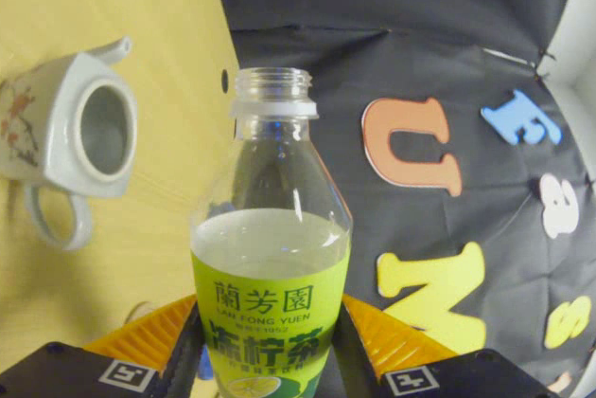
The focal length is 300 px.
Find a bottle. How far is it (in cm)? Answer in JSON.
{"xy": [271, 222], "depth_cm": 9.4}
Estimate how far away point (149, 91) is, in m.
0.332
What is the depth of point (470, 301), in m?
0.584
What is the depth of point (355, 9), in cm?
90.7
